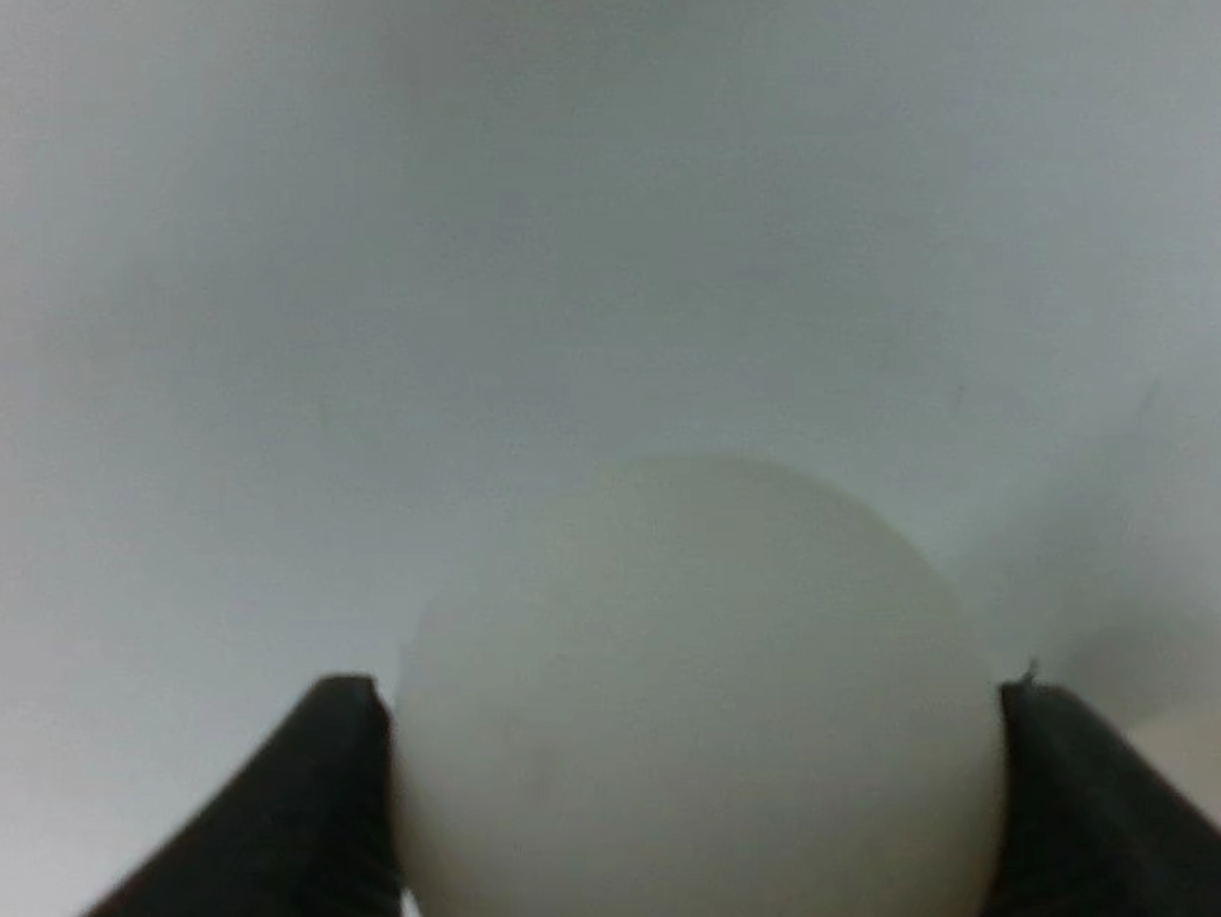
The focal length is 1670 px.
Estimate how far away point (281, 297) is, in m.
0.182
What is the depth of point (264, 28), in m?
0.180
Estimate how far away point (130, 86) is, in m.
0.177
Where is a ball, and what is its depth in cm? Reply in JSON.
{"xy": [698, 771], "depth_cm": 9.8}
